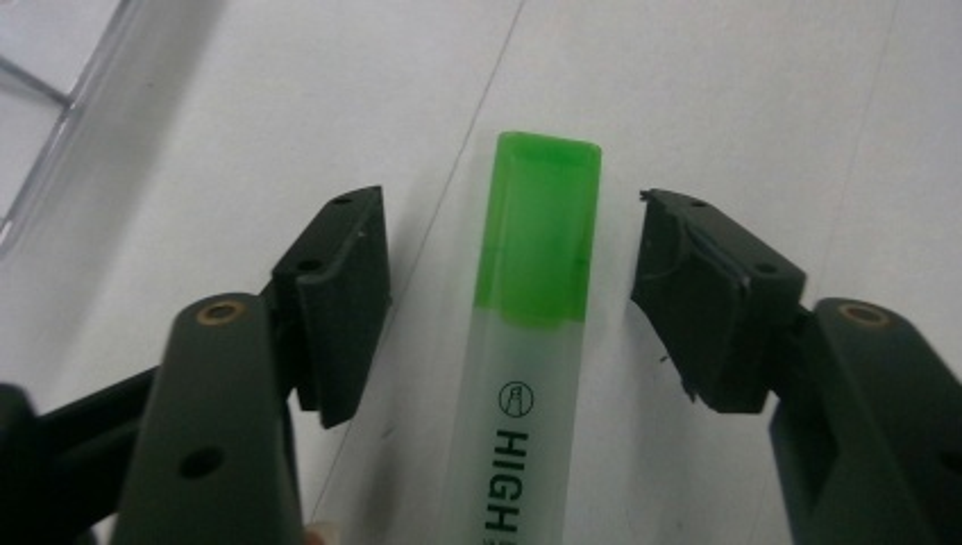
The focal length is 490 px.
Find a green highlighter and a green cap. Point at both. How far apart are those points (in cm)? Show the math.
Green highlighter: pixel (507, 484), depth ≈ 9.5 cm
Green cap: pixel (538, 228), depth ≈ 10.3 cm
Offset across the image ≈ 5.1 cm
Depth offset = 10.3 - 9.5 = 0.8 cm
Distance = √(offset across the image² + depth offset²) = √(5.1² + 0.8²) = 5.2 cm
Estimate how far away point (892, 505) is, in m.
0.049
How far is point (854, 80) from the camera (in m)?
0.126
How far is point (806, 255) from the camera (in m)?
0.118
